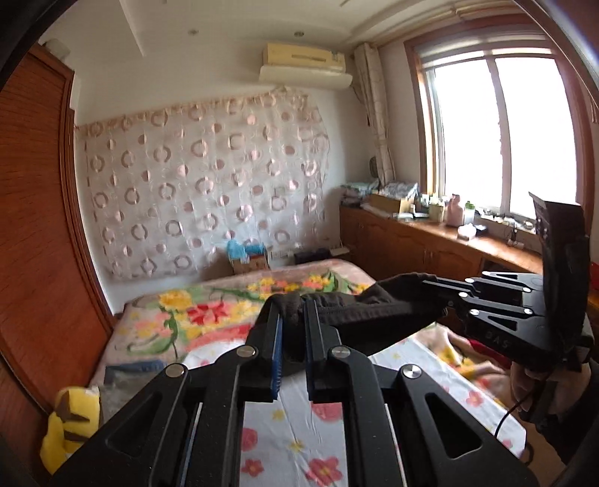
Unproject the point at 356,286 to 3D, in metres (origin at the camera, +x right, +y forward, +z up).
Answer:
(0.344, 1.240, -0.187)

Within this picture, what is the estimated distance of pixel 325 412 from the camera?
0.326 meters

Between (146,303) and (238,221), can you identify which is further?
(238,221)

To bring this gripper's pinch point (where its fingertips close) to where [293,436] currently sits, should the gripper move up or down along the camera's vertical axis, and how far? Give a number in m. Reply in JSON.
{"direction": "down", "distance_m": 0.258}

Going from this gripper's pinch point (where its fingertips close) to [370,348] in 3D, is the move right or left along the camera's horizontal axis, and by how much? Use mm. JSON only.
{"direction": "right", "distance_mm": 50}

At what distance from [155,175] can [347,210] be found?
1.738 metres

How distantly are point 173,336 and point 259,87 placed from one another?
1973mm

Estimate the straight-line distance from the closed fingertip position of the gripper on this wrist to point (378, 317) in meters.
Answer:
0.054

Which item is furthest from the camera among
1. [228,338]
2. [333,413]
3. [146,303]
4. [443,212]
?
[443,212]

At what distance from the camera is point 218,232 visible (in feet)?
6.300

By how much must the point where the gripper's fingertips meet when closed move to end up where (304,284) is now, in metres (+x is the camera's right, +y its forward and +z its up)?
(0.061, 1.177, -0.145)

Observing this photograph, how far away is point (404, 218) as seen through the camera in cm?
159.1

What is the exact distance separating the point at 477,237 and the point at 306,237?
4.902 ft

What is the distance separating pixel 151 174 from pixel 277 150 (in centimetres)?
109.0

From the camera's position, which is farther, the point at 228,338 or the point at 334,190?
the point at 334,190

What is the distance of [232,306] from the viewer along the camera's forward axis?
1.127 meters

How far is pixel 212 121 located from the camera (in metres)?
1.602

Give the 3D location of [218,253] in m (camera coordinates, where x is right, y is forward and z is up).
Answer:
(-0.661, 1.966, -0.006)

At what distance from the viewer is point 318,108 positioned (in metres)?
1.860

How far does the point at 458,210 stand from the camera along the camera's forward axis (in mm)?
1273

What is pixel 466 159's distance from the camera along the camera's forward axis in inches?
50.61

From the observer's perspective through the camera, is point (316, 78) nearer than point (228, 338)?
No

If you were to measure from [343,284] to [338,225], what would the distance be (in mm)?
1123

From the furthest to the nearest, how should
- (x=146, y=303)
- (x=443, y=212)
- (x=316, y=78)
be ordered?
(x=316, y=78)
(x=443, y=212)
(x=146, y=303)

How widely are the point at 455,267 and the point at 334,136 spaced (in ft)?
5.156

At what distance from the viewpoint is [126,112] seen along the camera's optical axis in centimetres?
129.9

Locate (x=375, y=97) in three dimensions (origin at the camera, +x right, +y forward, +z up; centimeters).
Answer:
(73.2, 164.9, 138.9)
